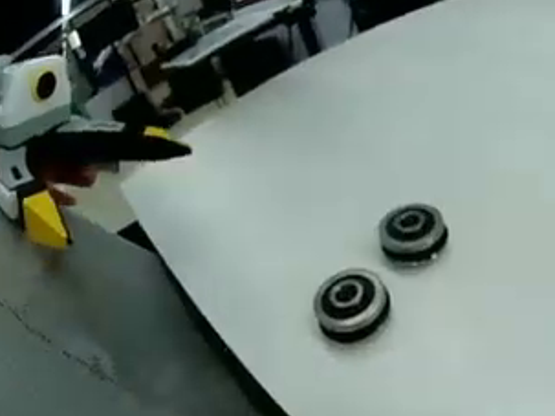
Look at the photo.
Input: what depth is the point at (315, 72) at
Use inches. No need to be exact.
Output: 25 in
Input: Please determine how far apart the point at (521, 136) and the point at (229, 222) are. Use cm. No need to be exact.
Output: 27 cm
